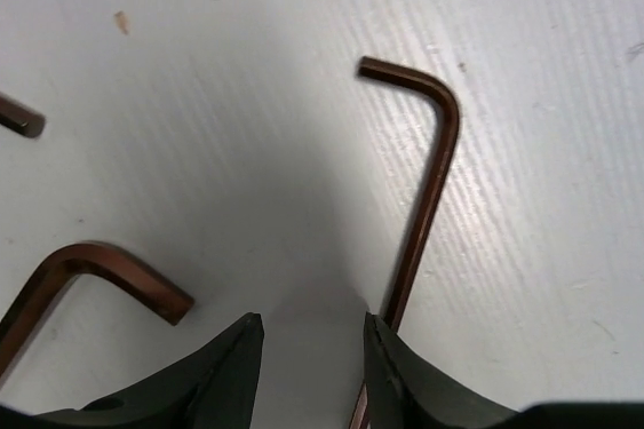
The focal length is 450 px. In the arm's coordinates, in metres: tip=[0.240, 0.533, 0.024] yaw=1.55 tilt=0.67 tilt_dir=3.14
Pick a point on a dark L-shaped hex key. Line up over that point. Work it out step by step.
Dark L-shaped hex key: at (374, 69)
Where the gripper would land: (312, 321)
Error right in the image ≈ 0.018 m
Error up in the image ≈ 0.079 m
Image right, in the arm's axes = (cos(yaw), sin(yaw)) = (cos(1.55), sin(1.55)) = (0.021, 1.000)
Image up, in the arm's axes = (-sin(yaw), cos(yaw)) = (-1.000, 0.021)
Move = error right × image right + error up × image up = 0.018 × (0.021, 1.000) + 0.079 × (-1.000, 0.021) = (-0.079, 0.020) m
Target = tip + move = (0.240, 0.533) + (-0.079, 0.020) = (0.161, 0.553) m
Distance to move = √((-0.079)² + 0.020²) = 0.081 m
Already lined up (within 0.02 m)? 0.081 ≥ 0.02, so no
